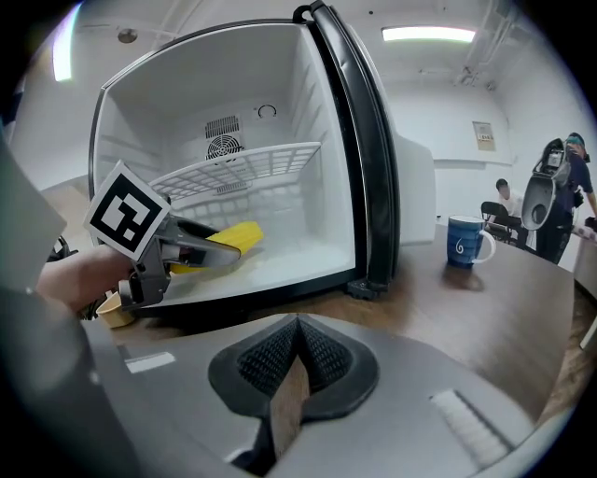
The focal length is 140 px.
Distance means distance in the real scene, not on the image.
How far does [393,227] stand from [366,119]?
0.399 feet

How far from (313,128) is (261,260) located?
0.788 ft

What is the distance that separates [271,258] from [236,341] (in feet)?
0.630

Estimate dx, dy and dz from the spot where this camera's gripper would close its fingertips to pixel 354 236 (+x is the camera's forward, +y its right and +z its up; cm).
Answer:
(7.3, 8.1, 5.8)

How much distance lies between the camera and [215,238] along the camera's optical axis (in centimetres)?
20.5

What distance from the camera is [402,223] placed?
14.7 cm

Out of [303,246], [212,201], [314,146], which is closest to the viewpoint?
[314,146]

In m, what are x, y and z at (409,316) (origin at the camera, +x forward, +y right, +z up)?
(0.136, 0.139, -0.095)

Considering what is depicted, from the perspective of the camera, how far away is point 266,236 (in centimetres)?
36.6

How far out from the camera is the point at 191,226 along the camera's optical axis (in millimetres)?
207

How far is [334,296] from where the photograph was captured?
208mm

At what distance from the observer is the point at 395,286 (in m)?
0.196

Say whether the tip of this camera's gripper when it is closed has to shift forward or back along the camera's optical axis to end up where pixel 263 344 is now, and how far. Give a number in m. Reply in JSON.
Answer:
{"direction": "back", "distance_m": 0.037}

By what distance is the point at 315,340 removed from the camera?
3.29 inches

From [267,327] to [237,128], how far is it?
16.69 inches

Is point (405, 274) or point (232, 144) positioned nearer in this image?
point (405, 274)

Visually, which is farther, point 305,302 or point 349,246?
point 305,302

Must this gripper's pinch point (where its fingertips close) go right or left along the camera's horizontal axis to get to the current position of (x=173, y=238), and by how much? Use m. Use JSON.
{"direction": "left", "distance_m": 0.134}

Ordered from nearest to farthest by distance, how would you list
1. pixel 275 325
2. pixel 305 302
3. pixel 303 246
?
pixel 275 325 → pixel 305 302 → pixel 303 246

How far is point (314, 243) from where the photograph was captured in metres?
0.283

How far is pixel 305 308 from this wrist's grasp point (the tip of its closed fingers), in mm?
100

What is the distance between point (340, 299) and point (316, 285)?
0.048m

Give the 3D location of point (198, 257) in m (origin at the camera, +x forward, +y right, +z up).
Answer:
(0.152, -0.124, -0.021)

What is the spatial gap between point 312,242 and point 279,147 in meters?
0.187

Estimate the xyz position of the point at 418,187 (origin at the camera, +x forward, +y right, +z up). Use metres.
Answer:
(0.130, 0.140, 0.062)

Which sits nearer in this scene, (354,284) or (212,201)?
(354,284)

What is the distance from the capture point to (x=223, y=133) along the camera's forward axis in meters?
0.285
